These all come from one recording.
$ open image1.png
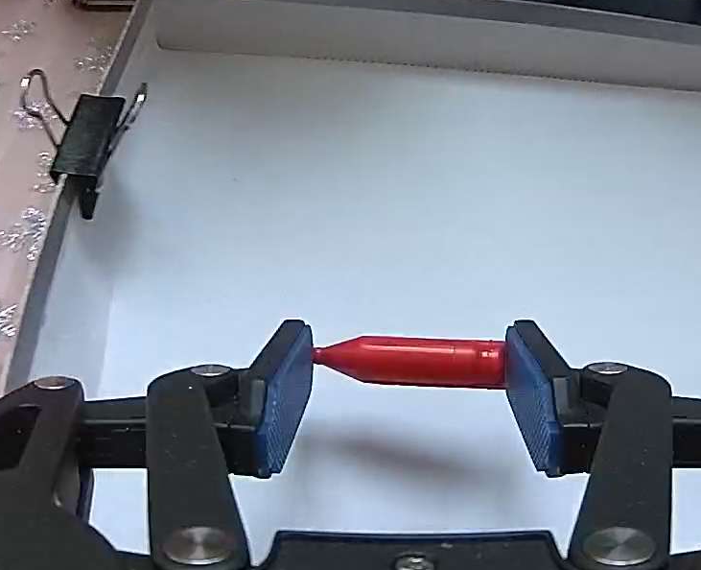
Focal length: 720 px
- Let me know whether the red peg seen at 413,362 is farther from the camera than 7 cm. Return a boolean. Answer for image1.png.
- true
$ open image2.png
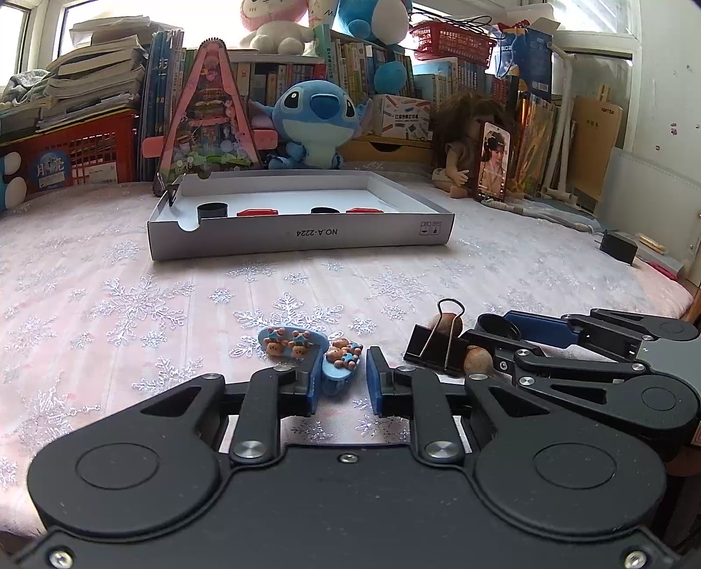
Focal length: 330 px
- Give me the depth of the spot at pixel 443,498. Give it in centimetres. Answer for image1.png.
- About 18.0 cm.
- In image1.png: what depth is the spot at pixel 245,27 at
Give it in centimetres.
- Approximately 26.4 cm.
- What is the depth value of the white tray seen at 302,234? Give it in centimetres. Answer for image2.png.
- Somewhere near 28.1 cm.
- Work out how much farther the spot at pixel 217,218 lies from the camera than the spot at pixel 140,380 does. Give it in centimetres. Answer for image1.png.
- That's about 3.5 cm.
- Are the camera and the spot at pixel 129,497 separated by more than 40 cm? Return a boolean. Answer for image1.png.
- false
